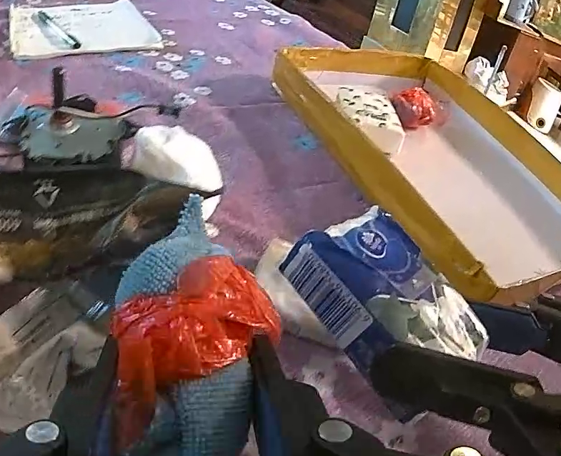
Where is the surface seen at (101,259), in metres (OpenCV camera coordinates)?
(-0.068, 0.012, 0.158)

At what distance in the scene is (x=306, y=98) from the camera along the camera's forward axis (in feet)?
1.243

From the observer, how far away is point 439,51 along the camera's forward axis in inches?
82.51

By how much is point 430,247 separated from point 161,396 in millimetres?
215

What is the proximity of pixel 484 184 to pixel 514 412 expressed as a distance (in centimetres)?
32.8

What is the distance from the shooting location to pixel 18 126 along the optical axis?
206mm

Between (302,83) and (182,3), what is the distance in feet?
1.196

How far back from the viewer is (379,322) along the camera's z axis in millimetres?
136

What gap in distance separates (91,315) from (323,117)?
259mm

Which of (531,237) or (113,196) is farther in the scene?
(531,237)

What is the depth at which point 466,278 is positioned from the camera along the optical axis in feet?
0.795

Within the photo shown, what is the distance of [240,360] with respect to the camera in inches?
3.98

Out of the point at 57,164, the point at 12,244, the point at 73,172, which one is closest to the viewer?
the point at 12,244

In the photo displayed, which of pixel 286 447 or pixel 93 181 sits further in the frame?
pixel 93 181

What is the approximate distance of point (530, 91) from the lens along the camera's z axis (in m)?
3.160

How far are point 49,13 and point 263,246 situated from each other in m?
0.473

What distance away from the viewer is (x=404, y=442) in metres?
0.188

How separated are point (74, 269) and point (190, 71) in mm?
325

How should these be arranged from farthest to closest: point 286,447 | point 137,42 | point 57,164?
point 137,42, point 57,164, point 286,447

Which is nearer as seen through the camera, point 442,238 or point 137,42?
point 442,238

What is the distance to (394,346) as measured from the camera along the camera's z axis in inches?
5.09

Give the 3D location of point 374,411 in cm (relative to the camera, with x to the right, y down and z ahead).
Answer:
(4.9, 8.7, 19.7)

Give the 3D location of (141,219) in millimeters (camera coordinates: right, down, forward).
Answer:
(-53, -3, 163)
